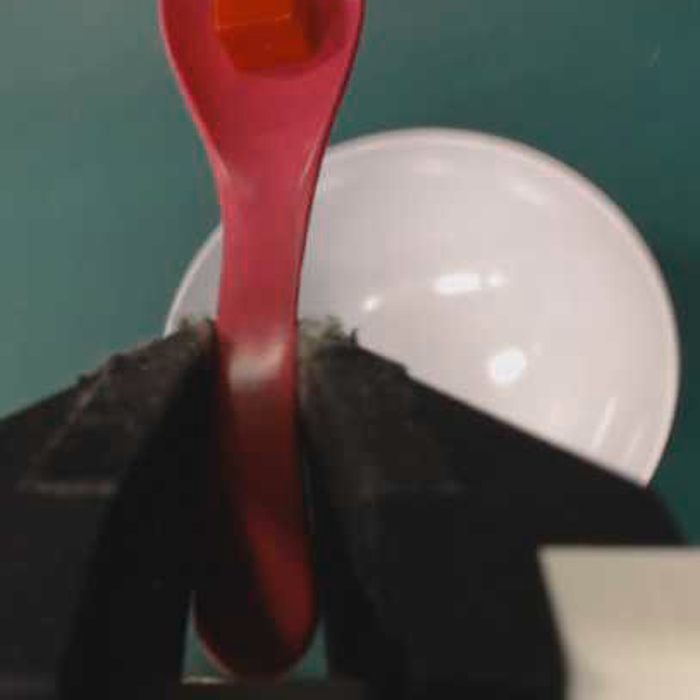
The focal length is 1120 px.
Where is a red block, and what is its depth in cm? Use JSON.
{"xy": [262, 11], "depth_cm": 16.3}
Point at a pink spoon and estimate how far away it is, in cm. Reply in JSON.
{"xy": [262, 133], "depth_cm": 16.6}
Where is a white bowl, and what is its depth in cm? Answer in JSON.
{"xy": [499, 289], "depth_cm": 37.8}
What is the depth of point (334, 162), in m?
0.373
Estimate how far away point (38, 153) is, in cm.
49.6
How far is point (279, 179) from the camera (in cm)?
16.4
